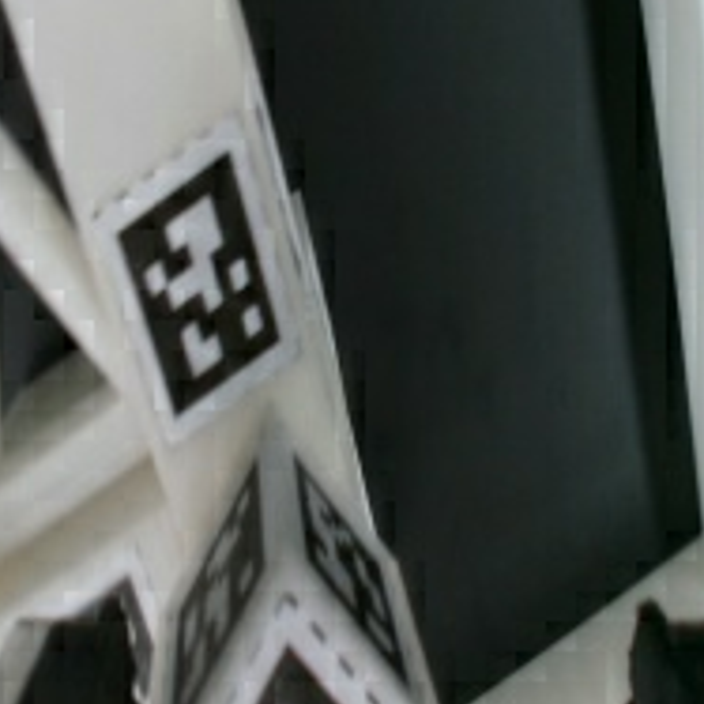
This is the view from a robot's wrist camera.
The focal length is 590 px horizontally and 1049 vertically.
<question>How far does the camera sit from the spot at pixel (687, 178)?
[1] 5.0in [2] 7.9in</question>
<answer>[2] 7.9in</answer>
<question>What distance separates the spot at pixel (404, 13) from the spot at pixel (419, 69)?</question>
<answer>0.4in.</answer>
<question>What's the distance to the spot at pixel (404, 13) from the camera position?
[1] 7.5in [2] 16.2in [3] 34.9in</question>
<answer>[1] 7.5in</answer>
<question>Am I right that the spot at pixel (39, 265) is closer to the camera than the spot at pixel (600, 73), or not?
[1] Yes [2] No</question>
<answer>[1] Yes</answer>
